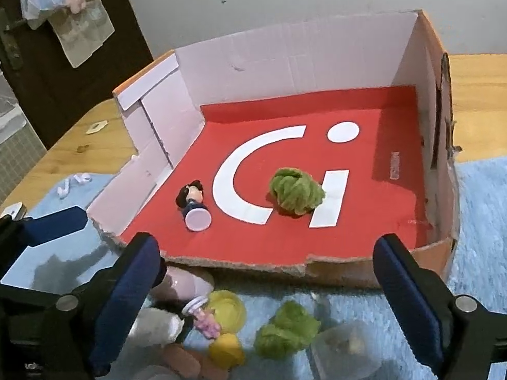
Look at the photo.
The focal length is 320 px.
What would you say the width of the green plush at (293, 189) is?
40 mm

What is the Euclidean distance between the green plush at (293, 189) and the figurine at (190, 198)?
90 mm

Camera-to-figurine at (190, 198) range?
261 mm

